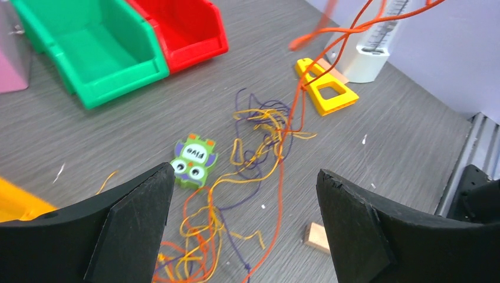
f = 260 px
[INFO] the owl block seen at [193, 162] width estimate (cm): 4.8
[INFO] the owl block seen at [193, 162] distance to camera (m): 0.316
